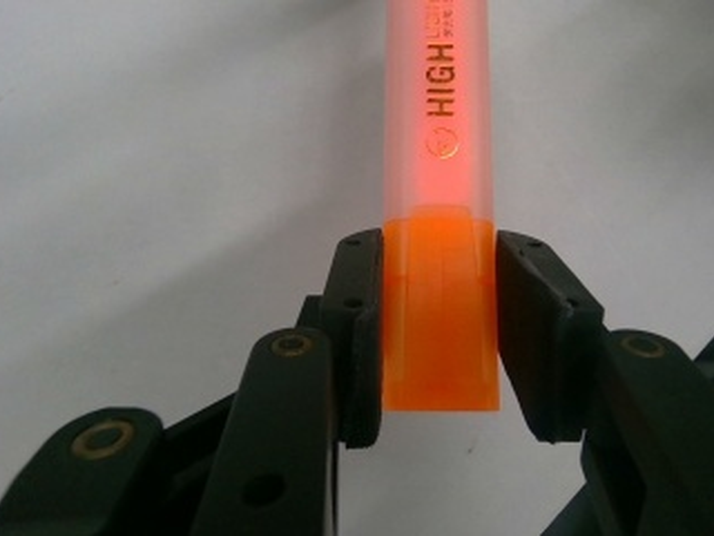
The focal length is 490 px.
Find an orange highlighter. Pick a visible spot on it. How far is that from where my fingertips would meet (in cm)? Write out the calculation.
Where the fingertips would meet: at (449, 276), depth ≈ 11.2 cm
Orange highlighter: at (440, 349), depth ≈ 9.0 cm
Forward = object depth - fingertip depth = 9.0 - 11.2 = -2.2 cm
Right of the fingertips ≈ -0.3 cm
Down from the fingertips ≈ 1.3 cm
Total distance = sqrt(forward^2 + right^2 + down^2) = sqrt((-2.2)^2 + (-0.3)^2 + 1.3^2) = 2.6 cm
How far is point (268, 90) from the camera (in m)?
0.142
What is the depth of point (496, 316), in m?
0.093
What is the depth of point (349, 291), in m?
0.080
